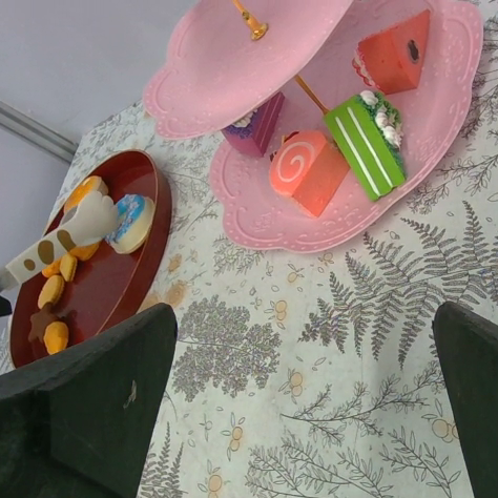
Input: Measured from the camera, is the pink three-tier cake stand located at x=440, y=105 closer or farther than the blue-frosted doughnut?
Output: closer
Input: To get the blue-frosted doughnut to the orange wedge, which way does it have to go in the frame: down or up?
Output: up
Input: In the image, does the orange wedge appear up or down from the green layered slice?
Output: up
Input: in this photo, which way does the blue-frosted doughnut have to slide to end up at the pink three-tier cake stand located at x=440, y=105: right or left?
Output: right
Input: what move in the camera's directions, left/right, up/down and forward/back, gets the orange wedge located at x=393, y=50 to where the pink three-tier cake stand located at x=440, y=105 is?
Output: right by 3.2 centimetres; down by 4.3 centimetres; back by 0.9 centimetres
